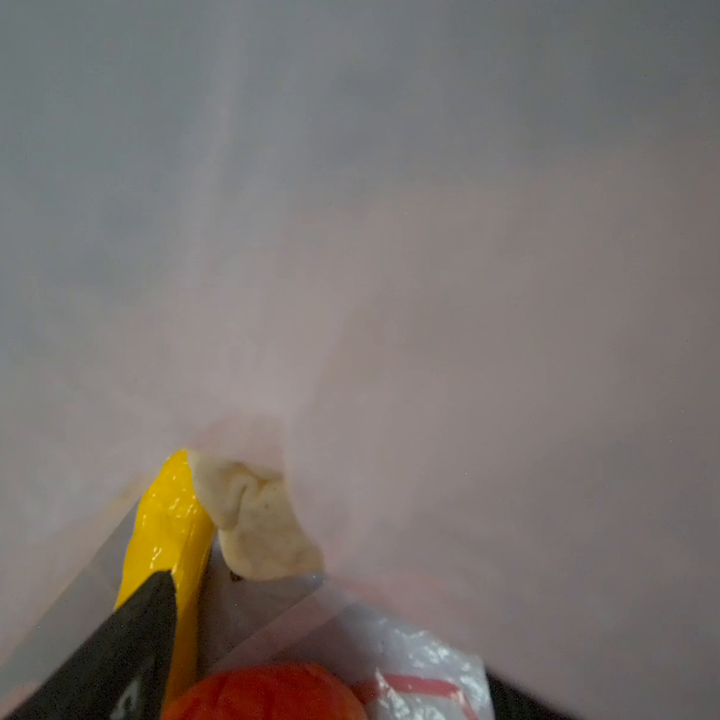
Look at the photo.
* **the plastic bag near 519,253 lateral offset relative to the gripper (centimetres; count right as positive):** 6.2
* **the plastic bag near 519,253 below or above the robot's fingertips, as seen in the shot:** above
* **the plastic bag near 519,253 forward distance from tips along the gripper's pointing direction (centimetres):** 6.7
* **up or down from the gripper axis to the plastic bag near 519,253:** up
